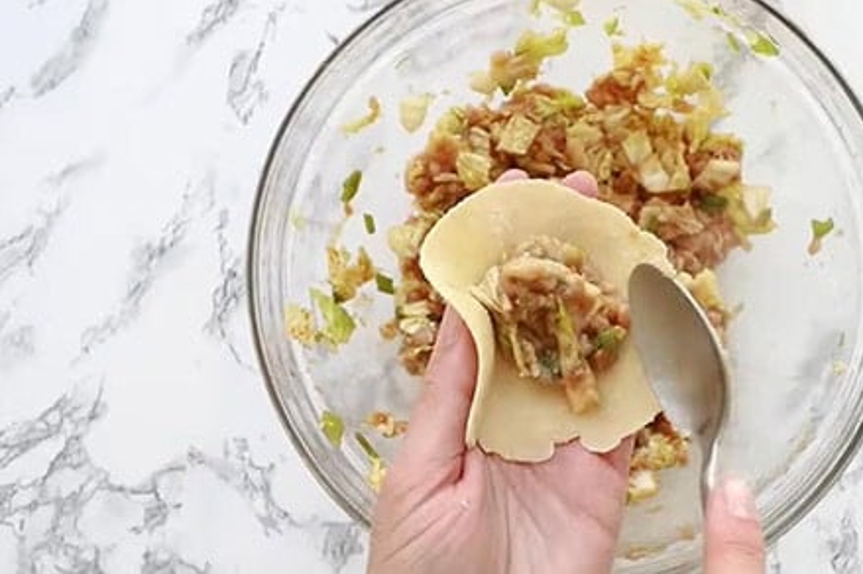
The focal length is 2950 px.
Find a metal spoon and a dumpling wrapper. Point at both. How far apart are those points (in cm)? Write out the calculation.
Metal spoon: at (681, 362), depth ~ 103.9 cm
Dumpling wrapper: at (500, 382), depth ~ 106.1 cm
Difference in the image plane ~ 6.5 cm
Depth difference = 106.1 - 103.9 = 2.2 cm
Total distance = sqrt(difference in the image plane**2 + depth difference**2) = sqrt(6.5**2 + 2.2**2) = 6.9 cm
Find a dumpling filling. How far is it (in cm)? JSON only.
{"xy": [555, 317], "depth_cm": 105.3}
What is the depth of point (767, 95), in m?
1.11
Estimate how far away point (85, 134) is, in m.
1.13
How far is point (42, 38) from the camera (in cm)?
112.9
